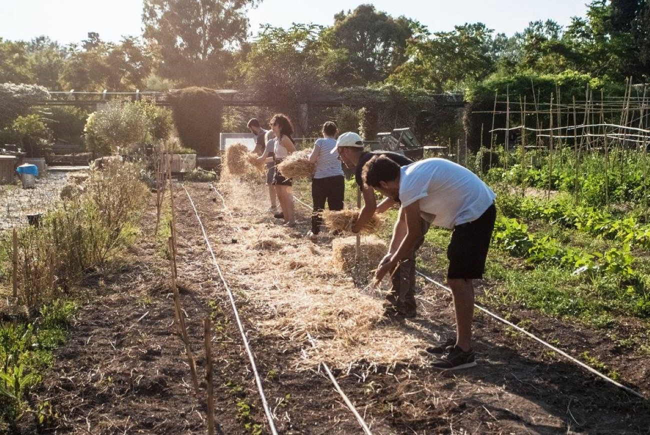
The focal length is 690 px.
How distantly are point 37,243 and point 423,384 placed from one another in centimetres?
358

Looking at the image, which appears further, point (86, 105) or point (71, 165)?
point (86, 105)

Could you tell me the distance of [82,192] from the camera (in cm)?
1048

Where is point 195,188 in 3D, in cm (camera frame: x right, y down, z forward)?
(-307, -68, 1627)

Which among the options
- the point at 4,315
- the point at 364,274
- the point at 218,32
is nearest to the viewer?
the point at 4,315

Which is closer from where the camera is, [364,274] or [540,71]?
[364,274]

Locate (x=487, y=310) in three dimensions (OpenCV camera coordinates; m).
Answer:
(1.27, 0.73, 5.36)

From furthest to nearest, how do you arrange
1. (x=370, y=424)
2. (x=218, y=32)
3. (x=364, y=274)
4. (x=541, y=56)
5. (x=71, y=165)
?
(x=218, y=32) > (x=541, y=56) > (x=71, y=165) > (x=364, y=274) > (x=370, y=424)

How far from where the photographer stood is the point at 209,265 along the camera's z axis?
7.30 m

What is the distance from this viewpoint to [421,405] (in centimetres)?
371

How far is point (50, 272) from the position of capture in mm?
5406

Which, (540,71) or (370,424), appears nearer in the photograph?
(370,424)

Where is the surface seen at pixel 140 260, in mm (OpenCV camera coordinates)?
(-1968, 462, 7320)

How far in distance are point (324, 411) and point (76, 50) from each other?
4612cm

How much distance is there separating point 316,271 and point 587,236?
350 centimetres

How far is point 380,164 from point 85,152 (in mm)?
25342

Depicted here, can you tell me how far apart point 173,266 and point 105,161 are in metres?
9.77

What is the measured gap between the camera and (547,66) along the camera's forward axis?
94.2 feet

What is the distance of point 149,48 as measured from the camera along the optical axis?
46000 mm

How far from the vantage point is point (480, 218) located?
13.3 ft

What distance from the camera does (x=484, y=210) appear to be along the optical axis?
13.3 feet

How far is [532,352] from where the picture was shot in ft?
14.8

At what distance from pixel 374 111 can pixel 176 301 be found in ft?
79.0
